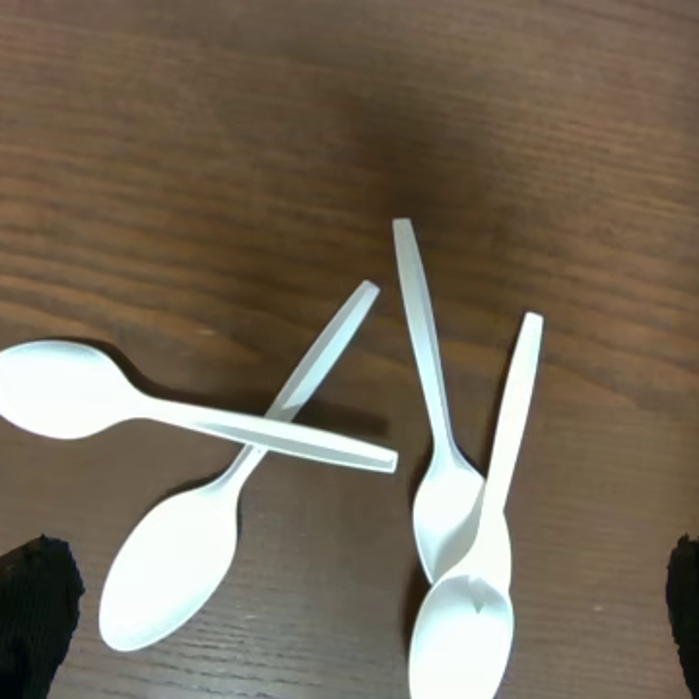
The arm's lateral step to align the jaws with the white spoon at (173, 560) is 0.070 m to the left.
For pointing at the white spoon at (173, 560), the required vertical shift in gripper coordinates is down.
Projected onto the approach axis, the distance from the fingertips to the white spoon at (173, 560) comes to 0.103 m.
